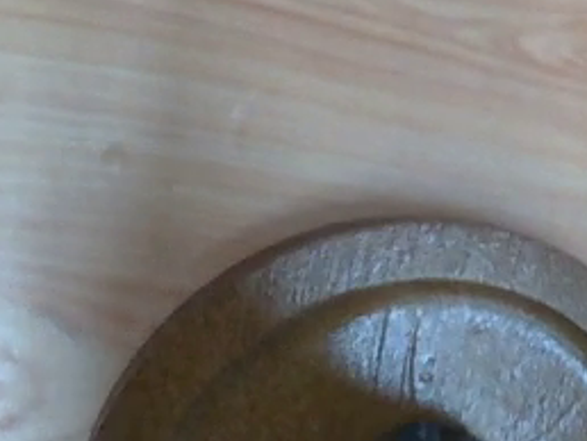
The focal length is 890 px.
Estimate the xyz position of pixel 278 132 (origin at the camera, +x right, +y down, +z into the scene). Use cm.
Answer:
(-0.2, -1.3, 14.2)

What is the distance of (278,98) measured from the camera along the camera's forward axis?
0.463 ft

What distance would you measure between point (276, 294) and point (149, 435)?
0.028 metres

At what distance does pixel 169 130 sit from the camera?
13.9cm

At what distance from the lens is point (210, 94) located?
0.458 feet

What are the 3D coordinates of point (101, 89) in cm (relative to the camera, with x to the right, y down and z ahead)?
(-2.7, -1.8, 13.7)

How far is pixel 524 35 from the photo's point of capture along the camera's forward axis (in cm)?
14.6

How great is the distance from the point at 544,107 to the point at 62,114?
0.075 meters

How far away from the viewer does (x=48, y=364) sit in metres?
0.139

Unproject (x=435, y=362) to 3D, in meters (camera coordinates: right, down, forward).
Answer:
(0.023, 0.023, 0.139)

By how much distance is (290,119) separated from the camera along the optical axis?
0.142 m

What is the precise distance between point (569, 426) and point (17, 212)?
0.303ft

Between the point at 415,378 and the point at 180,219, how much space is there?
4.4 cm

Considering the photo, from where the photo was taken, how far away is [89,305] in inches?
5.48

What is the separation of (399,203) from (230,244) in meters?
0.028

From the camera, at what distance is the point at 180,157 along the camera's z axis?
0.140 meters

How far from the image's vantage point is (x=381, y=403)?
13.9cm

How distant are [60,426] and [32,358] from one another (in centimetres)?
1.1
